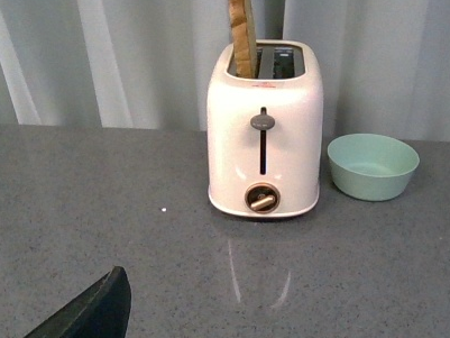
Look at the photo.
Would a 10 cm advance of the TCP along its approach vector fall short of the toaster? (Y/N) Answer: Y.
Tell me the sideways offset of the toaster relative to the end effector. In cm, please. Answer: 1.0 cm left.
